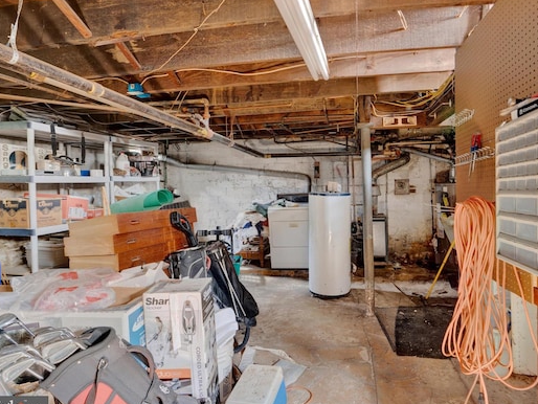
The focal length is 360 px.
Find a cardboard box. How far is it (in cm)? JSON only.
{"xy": [183, 333], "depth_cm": 171.5}
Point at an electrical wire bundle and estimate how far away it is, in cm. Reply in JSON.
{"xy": [482, 304], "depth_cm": 142.9}
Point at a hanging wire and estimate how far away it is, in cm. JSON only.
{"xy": [15, 31], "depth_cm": 138.0}
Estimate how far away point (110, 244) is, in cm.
223.7
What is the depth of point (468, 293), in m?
1.400
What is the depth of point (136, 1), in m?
1.639
